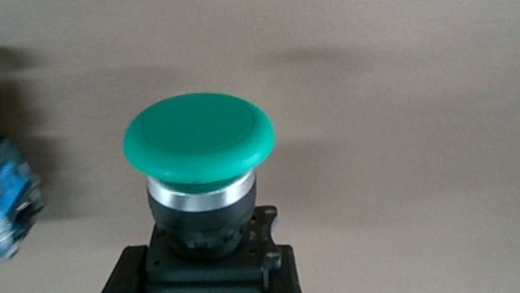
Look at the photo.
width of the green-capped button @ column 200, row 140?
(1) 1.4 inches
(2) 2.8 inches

(1)

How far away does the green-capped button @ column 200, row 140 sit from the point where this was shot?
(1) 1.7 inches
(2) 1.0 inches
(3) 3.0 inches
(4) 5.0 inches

(4)

